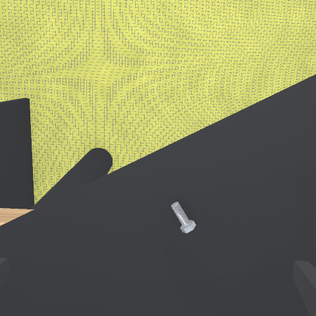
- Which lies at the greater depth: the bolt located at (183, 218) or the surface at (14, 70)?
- The surface at (14, 70) is further away.
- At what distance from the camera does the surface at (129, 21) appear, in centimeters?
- Approximately 104.6 centimeters.
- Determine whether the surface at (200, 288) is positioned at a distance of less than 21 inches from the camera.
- Yes
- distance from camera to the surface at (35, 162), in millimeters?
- 1158 millimeters from the camera.
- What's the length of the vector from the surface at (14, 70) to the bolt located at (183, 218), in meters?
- Looks like 1.016 meters.
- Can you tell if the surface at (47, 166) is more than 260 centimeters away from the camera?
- No
